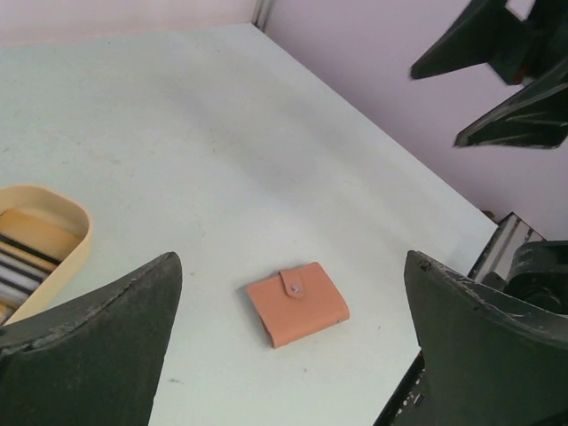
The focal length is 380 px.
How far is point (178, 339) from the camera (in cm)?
37.8
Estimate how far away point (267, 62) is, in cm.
79.0
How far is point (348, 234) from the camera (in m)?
0.559
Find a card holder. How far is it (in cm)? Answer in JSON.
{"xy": [298, 302], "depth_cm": 43.2}
